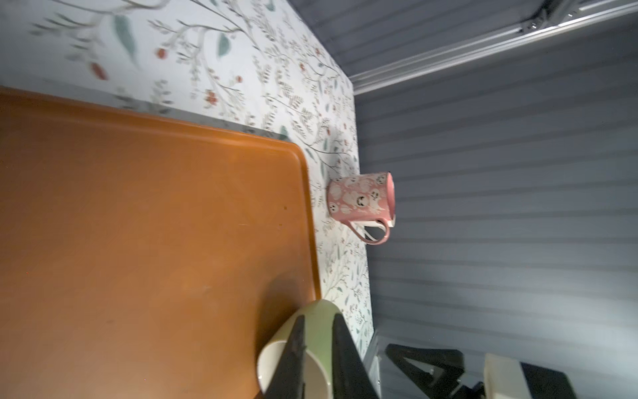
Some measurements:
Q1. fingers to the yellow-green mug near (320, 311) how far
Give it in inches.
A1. about 7.3 in

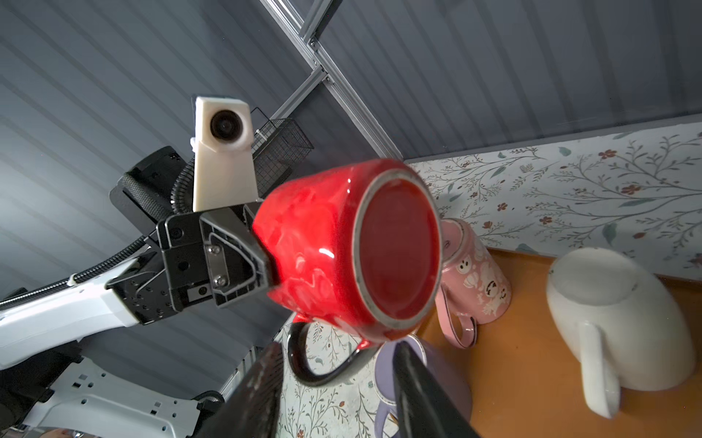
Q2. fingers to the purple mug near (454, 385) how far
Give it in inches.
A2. about 10.0 in

